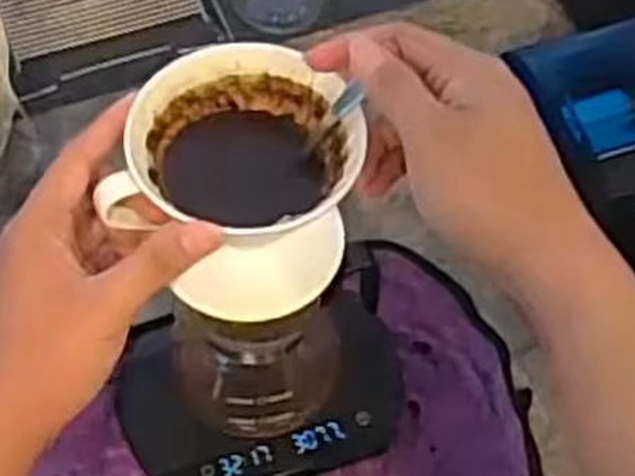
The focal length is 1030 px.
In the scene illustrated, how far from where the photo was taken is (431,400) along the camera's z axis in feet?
2.20

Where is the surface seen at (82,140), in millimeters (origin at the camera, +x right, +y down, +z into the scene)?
(-111, -46, 477)

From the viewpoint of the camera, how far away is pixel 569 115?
688 millimetres

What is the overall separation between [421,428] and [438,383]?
0.03m

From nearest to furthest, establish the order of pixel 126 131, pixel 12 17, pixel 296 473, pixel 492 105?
pixel 492 105 → pixel 126 131 → pixel 296 473 → pixel 12 17

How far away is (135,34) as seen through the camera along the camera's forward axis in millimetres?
803

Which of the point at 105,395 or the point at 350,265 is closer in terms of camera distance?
the point at 350,265

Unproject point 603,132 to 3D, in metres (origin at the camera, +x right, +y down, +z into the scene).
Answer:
(0.193, -0.072, 0.726)

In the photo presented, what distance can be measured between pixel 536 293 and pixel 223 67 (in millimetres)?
203

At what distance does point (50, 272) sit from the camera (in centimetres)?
43.3

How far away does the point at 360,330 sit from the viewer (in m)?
0.66

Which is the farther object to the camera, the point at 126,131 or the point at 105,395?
the point at 105,395

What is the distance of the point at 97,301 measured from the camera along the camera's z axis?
438 millimetres

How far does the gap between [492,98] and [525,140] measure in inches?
0.94

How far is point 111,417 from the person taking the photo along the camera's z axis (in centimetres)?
64.7

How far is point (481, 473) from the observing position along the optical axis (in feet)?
2.13

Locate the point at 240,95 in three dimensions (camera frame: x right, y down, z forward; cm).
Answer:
(-4.1, -7.4, 53.3)

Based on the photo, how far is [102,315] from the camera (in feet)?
1.44

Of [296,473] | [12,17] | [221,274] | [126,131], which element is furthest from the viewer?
[12,17]

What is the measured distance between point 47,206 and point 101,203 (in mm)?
29

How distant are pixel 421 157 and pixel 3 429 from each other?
0.21m

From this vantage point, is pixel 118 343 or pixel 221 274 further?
pixel 221 274

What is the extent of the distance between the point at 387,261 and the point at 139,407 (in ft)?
0.67
